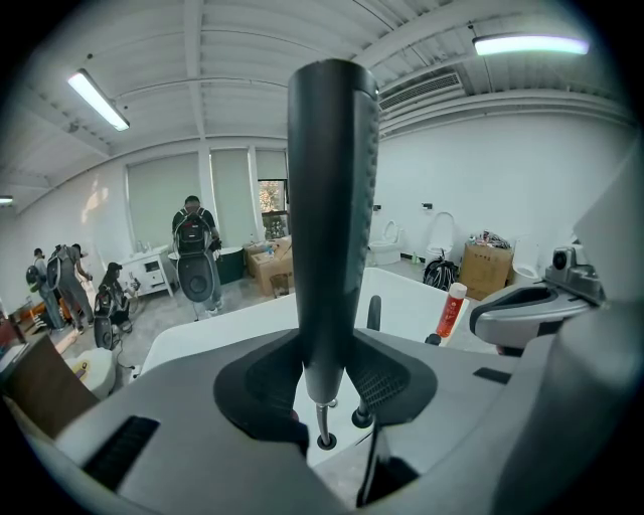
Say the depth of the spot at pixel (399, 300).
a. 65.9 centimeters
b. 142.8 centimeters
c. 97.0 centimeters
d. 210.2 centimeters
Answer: c. 97.0 centimeters
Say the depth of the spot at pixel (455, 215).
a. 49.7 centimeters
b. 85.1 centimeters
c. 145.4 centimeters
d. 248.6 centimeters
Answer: d. 248.6 centimeters
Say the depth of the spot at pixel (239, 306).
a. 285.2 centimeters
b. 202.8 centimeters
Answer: b. 202.8 centimeters
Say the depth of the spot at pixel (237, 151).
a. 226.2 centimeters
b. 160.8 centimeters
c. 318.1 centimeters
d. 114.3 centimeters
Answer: c. 318.1 centimeters
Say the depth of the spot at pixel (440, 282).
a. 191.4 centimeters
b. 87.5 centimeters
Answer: a. 191.4 centimeters
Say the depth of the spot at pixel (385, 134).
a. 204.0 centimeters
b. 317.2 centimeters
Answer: b. 317.2 centimeters
